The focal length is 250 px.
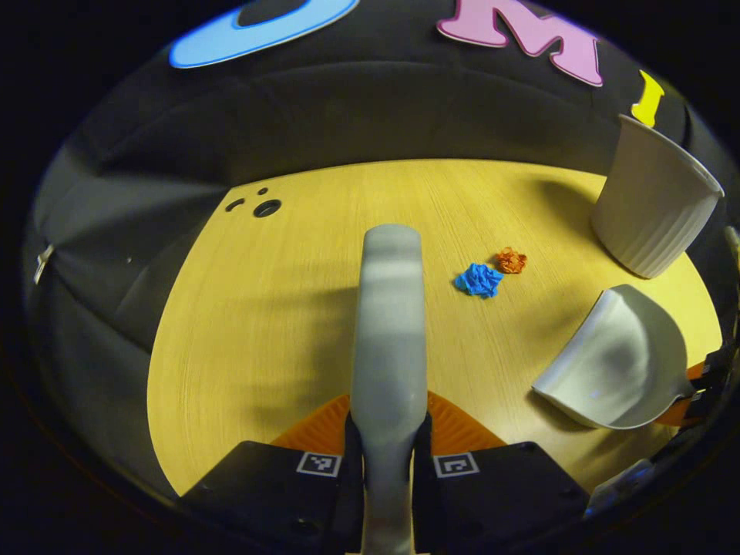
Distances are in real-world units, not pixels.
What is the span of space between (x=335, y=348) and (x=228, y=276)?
0.678ft

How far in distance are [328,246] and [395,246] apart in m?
0.186

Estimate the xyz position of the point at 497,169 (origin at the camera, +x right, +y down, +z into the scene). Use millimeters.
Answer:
(261, -257, 418)

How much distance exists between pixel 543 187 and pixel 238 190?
654 mm

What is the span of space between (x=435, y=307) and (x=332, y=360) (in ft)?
0.402

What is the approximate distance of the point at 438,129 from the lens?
1.262 ft

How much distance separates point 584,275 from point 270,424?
0.432m

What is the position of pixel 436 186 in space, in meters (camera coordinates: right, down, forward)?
(0.112, -0.179, 0.386)

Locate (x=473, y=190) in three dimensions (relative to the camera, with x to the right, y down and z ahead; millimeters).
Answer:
(174, -170, 370)

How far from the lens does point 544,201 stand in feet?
1.127

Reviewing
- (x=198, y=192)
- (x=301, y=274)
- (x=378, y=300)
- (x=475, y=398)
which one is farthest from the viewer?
(x=198, y=192)

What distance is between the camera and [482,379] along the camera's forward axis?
19.5cm

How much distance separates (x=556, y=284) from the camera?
0.242 metres

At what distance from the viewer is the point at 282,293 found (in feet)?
0.938

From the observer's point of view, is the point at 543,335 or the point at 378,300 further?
the point at 543,335

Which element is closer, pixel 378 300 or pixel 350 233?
pixel 378 300

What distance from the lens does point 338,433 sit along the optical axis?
8.9 centimetres

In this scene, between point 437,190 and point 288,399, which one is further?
point 437,190

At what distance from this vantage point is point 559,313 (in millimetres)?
219

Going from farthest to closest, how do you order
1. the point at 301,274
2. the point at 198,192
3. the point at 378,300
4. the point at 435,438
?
the point at 198,192, the point at 301,274, the point at 378,300, the point at 435,438

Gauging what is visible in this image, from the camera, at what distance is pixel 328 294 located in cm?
27.3

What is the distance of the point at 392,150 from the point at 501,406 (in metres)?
0.506

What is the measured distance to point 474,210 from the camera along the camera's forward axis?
1.104 feet
